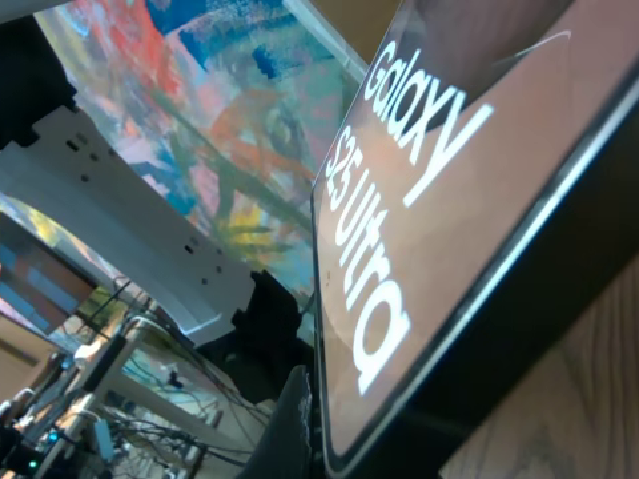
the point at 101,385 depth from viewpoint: 1439 millimetres
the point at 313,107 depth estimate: 879 millimetres
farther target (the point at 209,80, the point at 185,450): the point at 185,450
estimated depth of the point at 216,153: 1093 millimetres
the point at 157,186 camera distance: 1298 millimetres
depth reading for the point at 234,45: 846 millimetres
